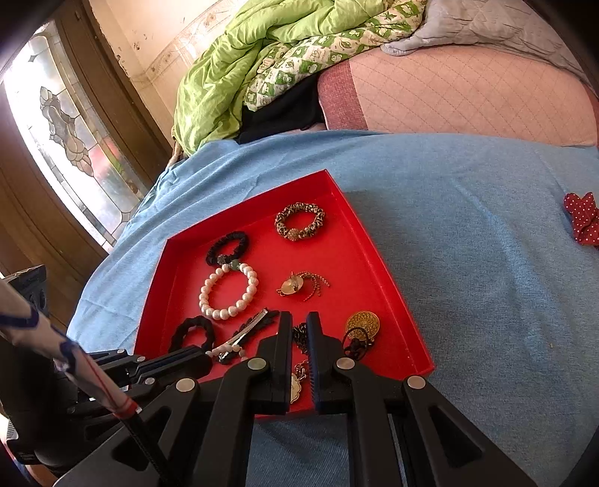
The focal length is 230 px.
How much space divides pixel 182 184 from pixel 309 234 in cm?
39.4

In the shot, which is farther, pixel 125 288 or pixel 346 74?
pixel 346 74

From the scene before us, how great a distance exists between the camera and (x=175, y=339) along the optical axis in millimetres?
199

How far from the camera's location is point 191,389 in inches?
2.41

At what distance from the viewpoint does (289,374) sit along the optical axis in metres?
0.077

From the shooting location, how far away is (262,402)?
0.213 ft

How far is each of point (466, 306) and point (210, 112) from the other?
0.644 meters

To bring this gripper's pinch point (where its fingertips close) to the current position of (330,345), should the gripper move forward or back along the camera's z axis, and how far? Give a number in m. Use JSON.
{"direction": "back", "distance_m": 0.037}

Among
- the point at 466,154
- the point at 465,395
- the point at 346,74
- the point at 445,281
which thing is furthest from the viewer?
the point at 346,74

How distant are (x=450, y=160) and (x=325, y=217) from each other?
0.664ft

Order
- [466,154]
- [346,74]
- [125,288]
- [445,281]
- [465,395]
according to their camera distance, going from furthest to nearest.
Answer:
[346,74] → [125,288] → [466,154] → [445,281] → [465,395]

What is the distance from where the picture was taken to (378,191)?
0.837 feet

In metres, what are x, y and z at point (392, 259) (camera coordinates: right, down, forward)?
(0.084, 0.001, 0.187)

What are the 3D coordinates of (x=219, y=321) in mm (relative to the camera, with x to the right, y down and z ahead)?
(-72, 61, 205)

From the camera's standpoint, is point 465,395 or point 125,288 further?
point 125,288

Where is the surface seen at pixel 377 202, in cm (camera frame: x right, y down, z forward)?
(9.3, -6.3, 24.2)

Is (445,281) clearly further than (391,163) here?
No

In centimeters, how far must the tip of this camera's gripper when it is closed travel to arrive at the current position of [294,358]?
4.7

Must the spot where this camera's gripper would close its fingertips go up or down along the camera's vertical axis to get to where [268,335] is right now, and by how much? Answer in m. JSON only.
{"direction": "down", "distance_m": 0.026}

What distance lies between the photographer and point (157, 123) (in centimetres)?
85.0

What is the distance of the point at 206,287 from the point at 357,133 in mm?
398

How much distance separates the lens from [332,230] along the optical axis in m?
0.234

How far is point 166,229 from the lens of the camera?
0.378 m

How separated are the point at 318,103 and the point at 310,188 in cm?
34.9

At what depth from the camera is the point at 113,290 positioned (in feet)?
1.084

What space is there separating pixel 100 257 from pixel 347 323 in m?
1.039

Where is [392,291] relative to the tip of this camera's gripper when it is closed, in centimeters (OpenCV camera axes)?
(6.2, -1.5, 1.0)
